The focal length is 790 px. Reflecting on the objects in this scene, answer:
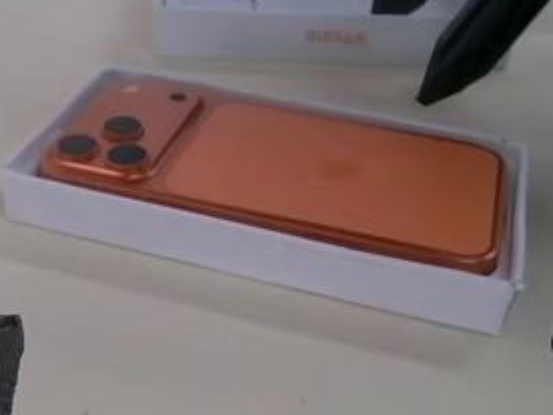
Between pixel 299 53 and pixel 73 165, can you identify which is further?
pixel 299 53

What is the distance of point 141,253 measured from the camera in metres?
0.273

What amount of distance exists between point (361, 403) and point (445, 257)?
55 mm

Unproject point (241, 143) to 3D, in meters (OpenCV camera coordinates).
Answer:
(-0.013, -0.023, 0.293)

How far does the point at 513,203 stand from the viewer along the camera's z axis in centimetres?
28.5

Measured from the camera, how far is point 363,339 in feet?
0.812

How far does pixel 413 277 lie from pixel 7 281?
132 mm

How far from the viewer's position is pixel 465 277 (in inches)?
9.63

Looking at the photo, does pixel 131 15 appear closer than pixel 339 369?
No

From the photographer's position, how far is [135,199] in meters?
0.266

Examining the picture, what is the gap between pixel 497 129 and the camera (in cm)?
36.3

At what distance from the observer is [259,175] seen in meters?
0.276

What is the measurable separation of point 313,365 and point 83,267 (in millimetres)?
86

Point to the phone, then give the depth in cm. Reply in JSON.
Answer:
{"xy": [277, 169], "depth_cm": 28.1}

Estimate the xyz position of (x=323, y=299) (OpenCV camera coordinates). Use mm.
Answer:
(15, 31, 263)

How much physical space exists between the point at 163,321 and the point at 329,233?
0.195 ft

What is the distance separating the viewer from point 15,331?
0.098 metres
